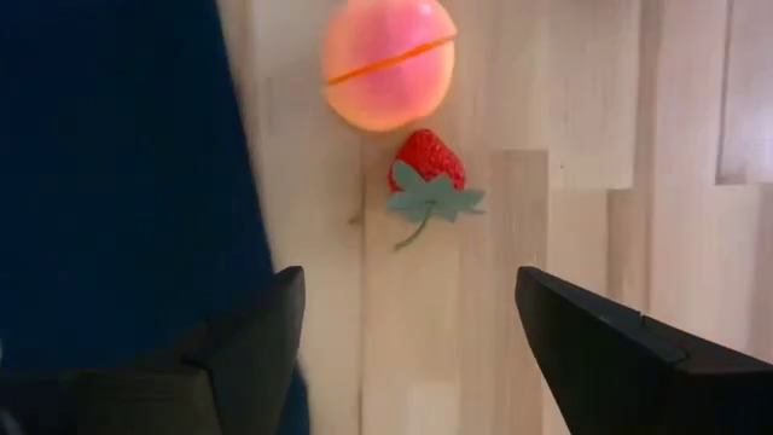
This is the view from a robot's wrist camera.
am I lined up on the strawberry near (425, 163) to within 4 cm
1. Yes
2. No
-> 1
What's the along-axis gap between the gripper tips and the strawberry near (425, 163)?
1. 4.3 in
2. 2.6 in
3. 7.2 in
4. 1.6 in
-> 2
